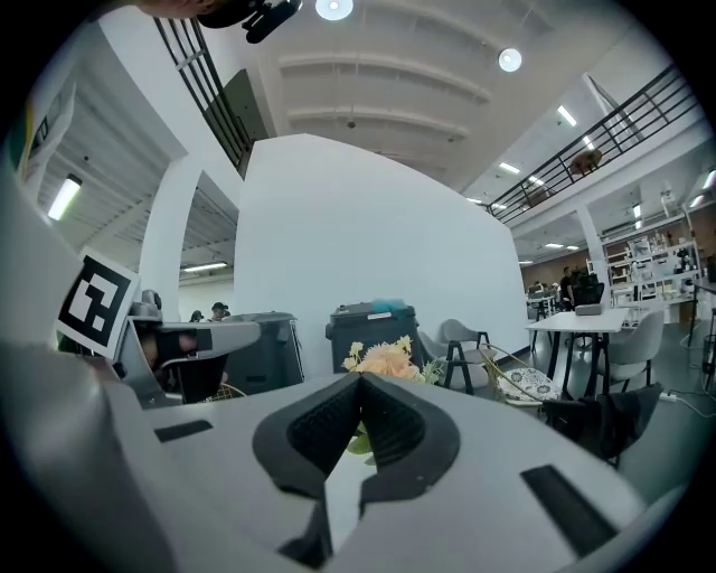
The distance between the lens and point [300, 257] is 1.65 m.
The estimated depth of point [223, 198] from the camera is 1.39 m.
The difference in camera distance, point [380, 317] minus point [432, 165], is -3.93 m.
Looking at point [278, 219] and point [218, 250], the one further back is point [218, 250].
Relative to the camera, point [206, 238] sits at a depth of 2.41 m.
